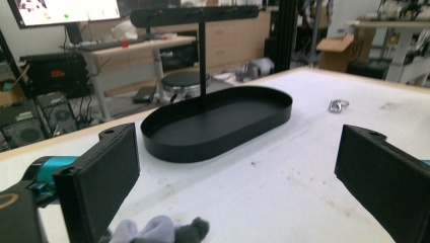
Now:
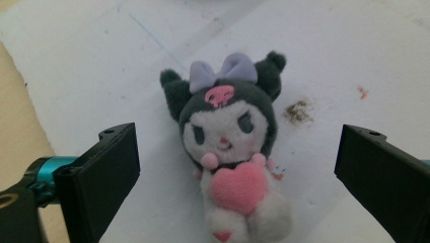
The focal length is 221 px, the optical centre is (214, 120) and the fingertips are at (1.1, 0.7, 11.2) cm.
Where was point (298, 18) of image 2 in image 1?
[235, 191]
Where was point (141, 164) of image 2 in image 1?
out of view
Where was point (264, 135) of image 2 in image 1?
out of view
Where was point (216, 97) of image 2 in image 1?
out of view
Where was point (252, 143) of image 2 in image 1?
out of view
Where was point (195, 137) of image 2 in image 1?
out of view
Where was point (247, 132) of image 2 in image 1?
out of view
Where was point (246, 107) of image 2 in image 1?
out of view
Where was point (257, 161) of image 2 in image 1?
out of view
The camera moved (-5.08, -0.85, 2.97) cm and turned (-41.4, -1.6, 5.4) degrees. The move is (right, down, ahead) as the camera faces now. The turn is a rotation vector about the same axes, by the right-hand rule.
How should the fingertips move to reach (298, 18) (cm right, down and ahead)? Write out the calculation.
Match in image 1: (235, 191)
Lens distortion: small
Corrected for the turn = (235, 191) rotated by (41.4, 1.6, -5.4) degrees = (241, 21)
Disparity in x = 241 - 298 = -57 px
Pixels from centre = 241 - 214 = 27 px
Depth = (focal length * move right - pixels from centre * move ahead) / disparity = (221 * (-5.08) - 27 * 2.97) / (-57) = (-1122.68 - 80.19) / (-57) = -1202.87 / (-57) = 21.1 cm
Right of the camera ≈ 8.2 cm
Down from the camera ≈ -9.9 cm
From the fingertips = (right, down, depth) - fingertips = (8.2, -9.9, 21.1) - (1.1, 0.7, 11.2) = (7.1, -10.6, 9.9) cm
If I closed now, would that point be between the fingertips? no
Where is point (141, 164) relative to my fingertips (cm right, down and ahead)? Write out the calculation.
Match in image 1: out of view, so can't triangulate
Depth by eye ≈ 17.5 cm
Right of the camera = (x - centre x) * depth / focal length = (141 - 214) * 17.5 / 221 = -5.8 cm
Down from the camera = (y - centre y) * depth / focal length = (164 - 120) * 17.5 / 221 = 3.5 cm
From the fingertips = (right, down, depth) - fingertips = (-5.8, 3.5, 17.5) - (1.1, 0.7, 11.2) = (-6.9, 2.8, 6.3) cm
If I closed now, would that point be between the fingertips? no
